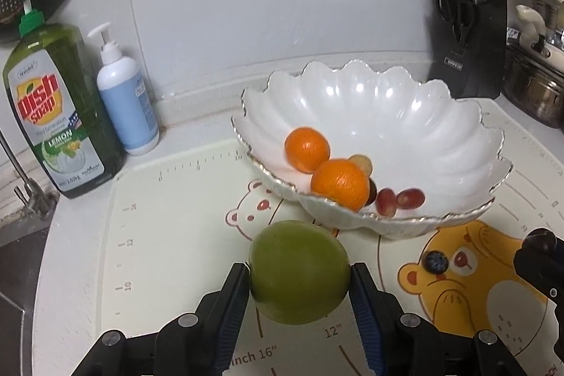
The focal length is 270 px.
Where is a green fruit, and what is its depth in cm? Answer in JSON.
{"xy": [300, 270], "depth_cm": 9.7}
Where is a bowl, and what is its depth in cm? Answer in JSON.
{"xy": [429, 140], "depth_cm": 30.9}
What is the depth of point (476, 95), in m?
0.412
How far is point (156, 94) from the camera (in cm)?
34.1
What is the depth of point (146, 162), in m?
0.314
